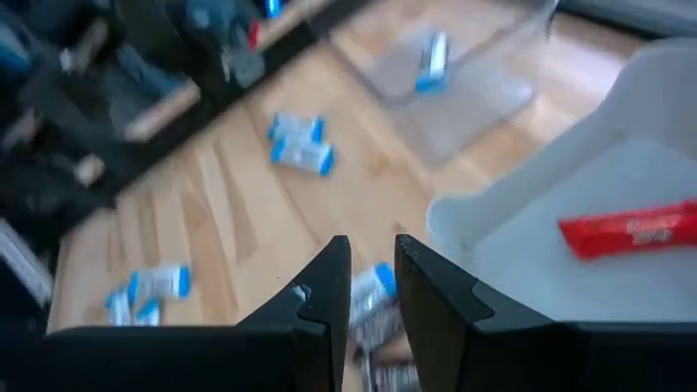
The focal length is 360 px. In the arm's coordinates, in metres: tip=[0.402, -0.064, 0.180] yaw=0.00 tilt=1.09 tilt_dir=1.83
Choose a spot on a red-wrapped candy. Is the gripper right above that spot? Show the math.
Red-wrapped candy: at (635, 230)
Where the gripper would land: (481, 371)
Offset right in the image ≈ 0.113 m
Offset up in the image ≈ 0.064 m
Image right, in the arm's axes = (cos(yaw), sin(yaw)) = (cos(0.00), sin(0.00)) = (1.000, 0.000)
Image up, in the arm's axes = (-sin(yaw), cos(yaw)) = (0.000, 1.000)
Move = offset right × image right + offset up × image up = 0.113 × (1.000, 0.000) + 0.064 × (0.000, 1.000) = (0.113, 0.064) m
Target = tip + move = (0.402, -0.064) + (0.113, 0.064) = (0.515, 0.000) m
Length of the move = √(0.113² + 0.064²) = 0.130 m
Lined up (within 0.02 m)? 0.130 ≥ 0.02, so no
